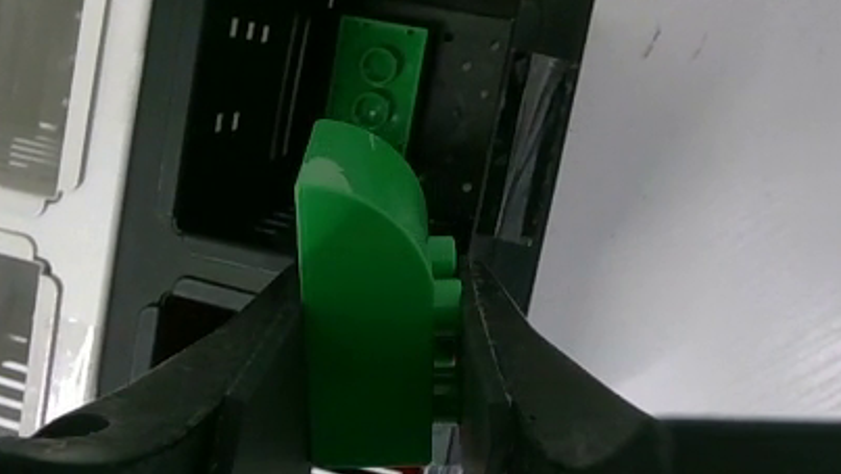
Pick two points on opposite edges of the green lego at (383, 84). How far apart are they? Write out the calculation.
True size ≈ 3.1 cm
Edges: (333, 76), (417, 90)
Size in the image = √((417 − 333)² + (90 − 76)²) = 85 px
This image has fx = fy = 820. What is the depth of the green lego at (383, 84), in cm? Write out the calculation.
Depth = focal length × true size ÷ size in the image = 820 × 3.1 ÷ 85 = 29.9 cm
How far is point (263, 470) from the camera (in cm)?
8.8
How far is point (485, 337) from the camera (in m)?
0.102
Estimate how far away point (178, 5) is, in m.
0.203
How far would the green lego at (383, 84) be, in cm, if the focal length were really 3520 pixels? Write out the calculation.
Depth = focal length × true size ÷ size in the image = 3520 × 3.1 ÷ 85 = 128.4 cm
